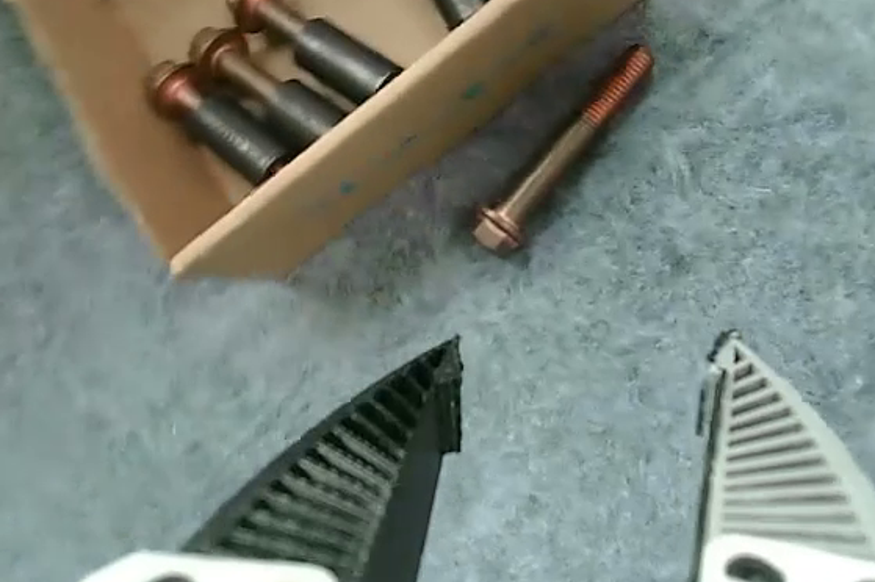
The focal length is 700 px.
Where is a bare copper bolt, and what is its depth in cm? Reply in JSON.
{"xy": [498, 229], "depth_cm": 20.4}
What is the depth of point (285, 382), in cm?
23.0
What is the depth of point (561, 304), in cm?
21.2
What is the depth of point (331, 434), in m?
0.101
